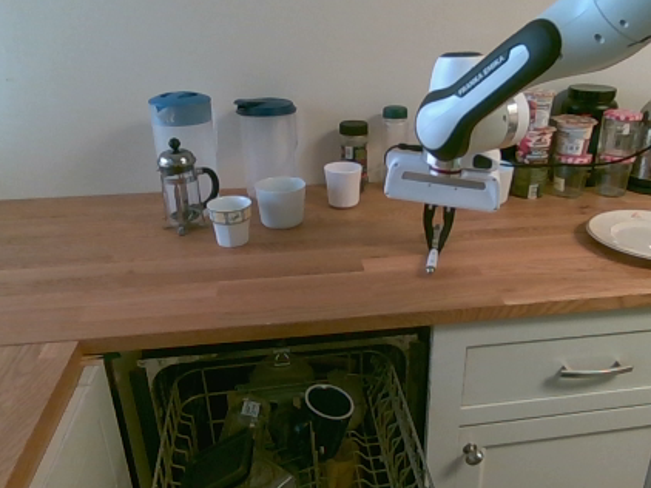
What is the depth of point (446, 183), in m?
1.038
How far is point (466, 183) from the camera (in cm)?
103.0
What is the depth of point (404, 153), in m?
1.042
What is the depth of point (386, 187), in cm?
106.3
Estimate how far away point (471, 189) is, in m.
1.030
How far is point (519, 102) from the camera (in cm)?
88.7
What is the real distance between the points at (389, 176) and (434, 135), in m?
0.212
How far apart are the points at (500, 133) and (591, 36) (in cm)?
20.6
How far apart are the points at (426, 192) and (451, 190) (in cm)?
4.2
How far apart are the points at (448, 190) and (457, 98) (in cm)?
24.8
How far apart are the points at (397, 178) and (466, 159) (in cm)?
12.6
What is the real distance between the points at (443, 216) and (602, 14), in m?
0.459
